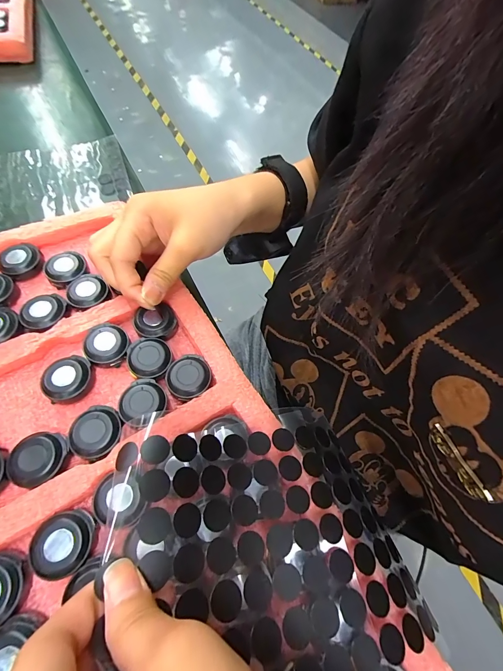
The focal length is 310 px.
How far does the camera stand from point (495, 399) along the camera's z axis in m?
0.126

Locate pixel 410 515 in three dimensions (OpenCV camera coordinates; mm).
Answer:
(127, 144, 251)

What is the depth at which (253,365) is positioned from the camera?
41.2 centimetres

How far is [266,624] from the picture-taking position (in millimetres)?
131

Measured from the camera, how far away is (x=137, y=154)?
1.549 meters

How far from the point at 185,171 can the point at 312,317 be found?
1.590 meters

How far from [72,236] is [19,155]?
158 mm

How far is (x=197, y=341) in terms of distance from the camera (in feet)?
0.717

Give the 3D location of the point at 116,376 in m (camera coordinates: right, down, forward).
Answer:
(-0.092, 0.028, 0.214)

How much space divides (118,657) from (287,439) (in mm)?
114

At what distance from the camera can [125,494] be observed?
0.453ft

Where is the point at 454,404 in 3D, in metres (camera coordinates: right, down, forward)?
(0.091, 0.031, 0.141)

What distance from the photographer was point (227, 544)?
14.5cm

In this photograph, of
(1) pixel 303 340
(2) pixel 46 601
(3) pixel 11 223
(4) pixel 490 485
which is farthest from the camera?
(3) pixel 11 223

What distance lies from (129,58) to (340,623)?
2.922 m

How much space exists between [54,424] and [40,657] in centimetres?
12.9

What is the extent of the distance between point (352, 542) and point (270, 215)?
0.755ft

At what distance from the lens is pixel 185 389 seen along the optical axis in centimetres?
20.1

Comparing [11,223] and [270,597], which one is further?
[11,223]

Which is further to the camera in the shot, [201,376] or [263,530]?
[201,376]

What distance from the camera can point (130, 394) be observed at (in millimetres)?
197

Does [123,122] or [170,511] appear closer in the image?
[170,511]

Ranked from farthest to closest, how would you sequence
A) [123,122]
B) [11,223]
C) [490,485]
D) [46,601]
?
[123,122]
[11,223]
[46,601]
[490,485]
